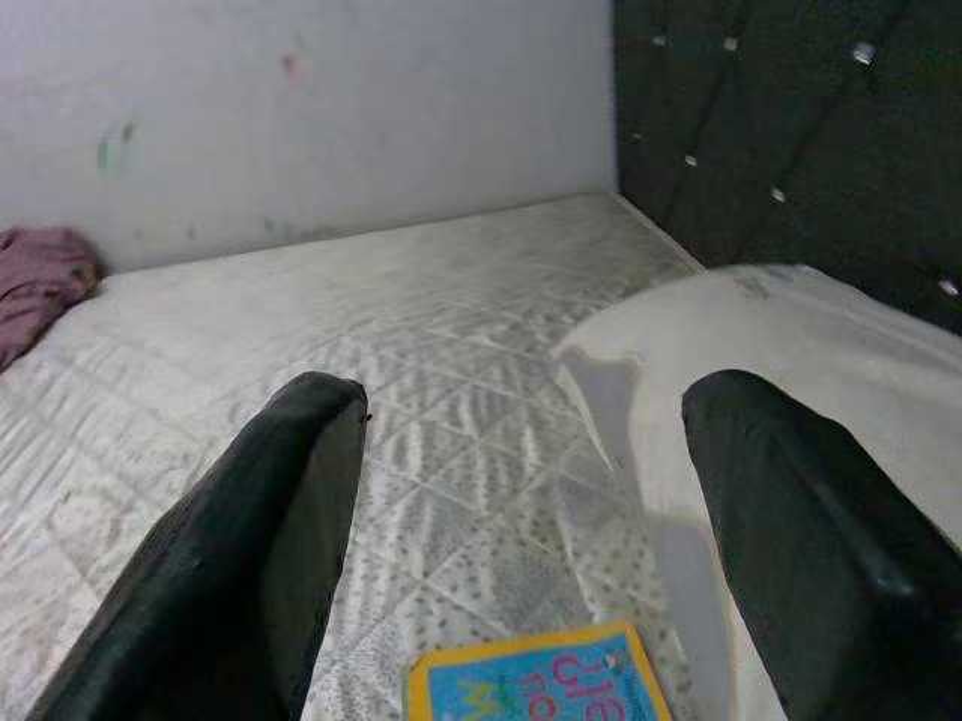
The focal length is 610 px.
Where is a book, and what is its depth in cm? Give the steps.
Pixel: (541, 685)
Edges: (409, 671), (653, 671)
Size in the image = 653 - 409 = 244 px
Physical size ≈ 19.2 cm
Depth = focal length · physical size / size in the image = 610 · 19.2 / 244 = 48.0 cm
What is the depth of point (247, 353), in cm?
101.0
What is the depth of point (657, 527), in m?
0.479
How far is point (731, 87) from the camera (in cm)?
84.9
